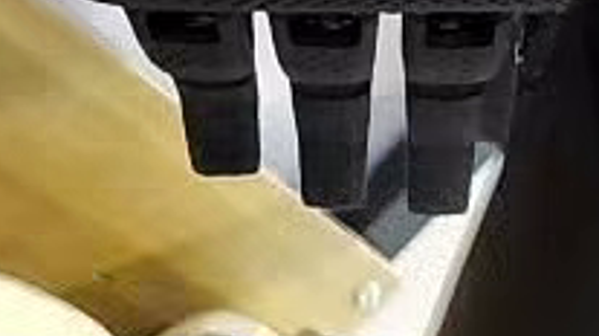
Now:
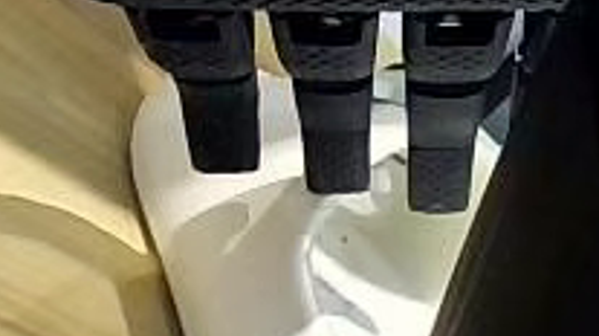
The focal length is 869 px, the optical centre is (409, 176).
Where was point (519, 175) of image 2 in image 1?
on the gripper
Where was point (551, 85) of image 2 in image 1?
on the gripper
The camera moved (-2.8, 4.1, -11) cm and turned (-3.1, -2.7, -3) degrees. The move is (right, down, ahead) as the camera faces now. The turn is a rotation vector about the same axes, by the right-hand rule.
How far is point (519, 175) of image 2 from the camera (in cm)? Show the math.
Match in image 1: it moves with the camera, so can't triangulate
Depth ≈ 6.2 cm
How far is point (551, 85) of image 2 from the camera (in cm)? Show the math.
Match in image 1: it moves with the camera, so can't triangulate
Depth ≈ 6.0 cm
